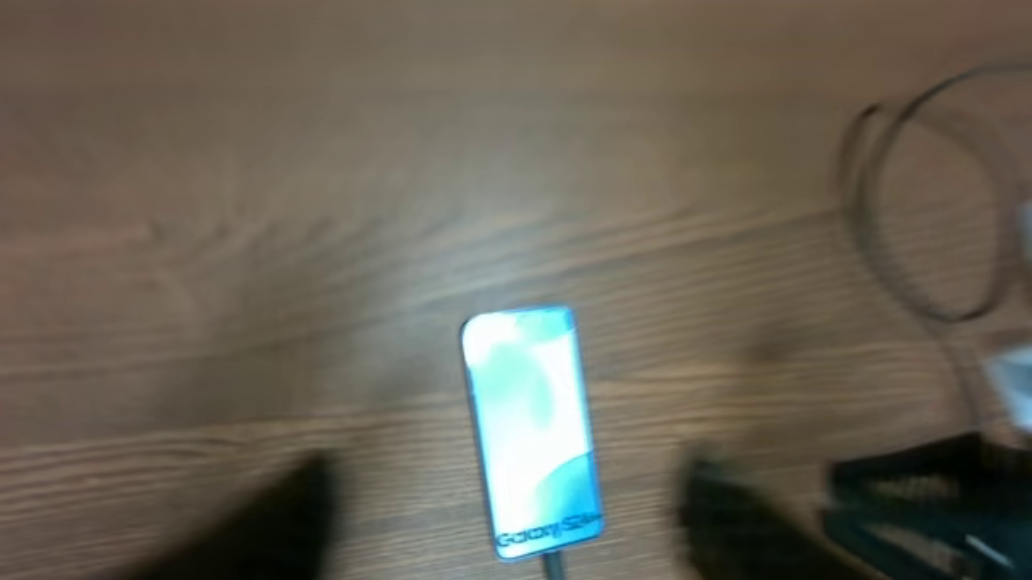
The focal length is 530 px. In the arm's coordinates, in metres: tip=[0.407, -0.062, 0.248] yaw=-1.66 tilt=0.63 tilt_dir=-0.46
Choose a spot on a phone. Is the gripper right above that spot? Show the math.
Phone: pixel (521, 352)
Where the gripper would land: (413, 388)
Error right in the picture ≈ 0.069 m
Error up in the picture ≈ 0.024 m
Picture right, in the arm's axes = (cos(yaw), sin(yaw)) = (cos(-1.66), sin(-1.66)) = (-0.089, -0.996)
Picture up, in the arm's axes = (-sin(yaw), cos(yaw)) = (0.996, -0.089)
Move = error right × picture right + error up × picture up = 0.069 × (-0.089, -0.996) + 0.024 × (0.996, -0.089) = (0.018, -0.071) m
Target = tip + move = (0.407, -0.062) + (0.018, -0.071) = (0.425, -0.133) m
Length of the move = √(0.018² + (-0.071)²) = 0.073 m
Lined up (within 0.02 m)? 0.073 ≥ 0.02, so no
